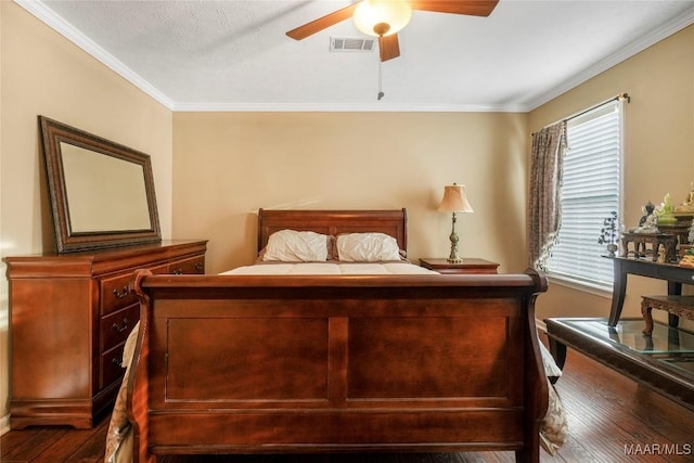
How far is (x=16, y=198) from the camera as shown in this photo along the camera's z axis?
1.94 metres

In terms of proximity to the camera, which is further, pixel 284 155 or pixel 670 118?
pixel 284 155

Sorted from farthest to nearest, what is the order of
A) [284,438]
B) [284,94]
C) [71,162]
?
1. [284,94]
2. [71,162]
3. [284,438]

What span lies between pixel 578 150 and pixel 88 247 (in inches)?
168

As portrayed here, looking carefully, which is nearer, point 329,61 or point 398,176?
point 329,61

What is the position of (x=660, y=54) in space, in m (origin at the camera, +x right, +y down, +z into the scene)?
(2.30, -1.29, 2.34)

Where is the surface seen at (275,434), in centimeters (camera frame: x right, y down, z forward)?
(-31, 89, 140)

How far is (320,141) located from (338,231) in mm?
1106

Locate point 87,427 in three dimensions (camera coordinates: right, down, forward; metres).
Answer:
(-1.51, 1.14, 1.86)

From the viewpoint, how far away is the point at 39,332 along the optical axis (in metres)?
1.85

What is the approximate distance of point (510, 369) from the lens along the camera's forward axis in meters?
1.45

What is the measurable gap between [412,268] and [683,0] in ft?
8.25

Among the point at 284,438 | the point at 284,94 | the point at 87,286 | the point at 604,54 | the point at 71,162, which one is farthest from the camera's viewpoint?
the point at 284,94

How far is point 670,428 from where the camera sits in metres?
1.84

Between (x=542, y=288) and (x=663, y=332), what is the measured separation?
1631 mm

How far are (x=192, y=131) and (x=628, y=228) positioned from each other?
4.46 m

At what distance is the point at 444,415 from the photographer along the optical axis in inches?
55.7

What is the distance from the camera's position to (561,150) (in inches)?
127

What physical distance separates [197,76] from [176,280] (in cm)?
250

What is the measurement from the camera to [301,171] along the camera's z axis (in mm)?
3814

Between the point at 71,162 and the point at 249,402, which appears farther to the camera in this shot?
the point at 71,162

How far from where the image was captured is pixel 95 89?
260 cm

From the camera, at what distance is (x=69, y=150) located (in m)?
2.27
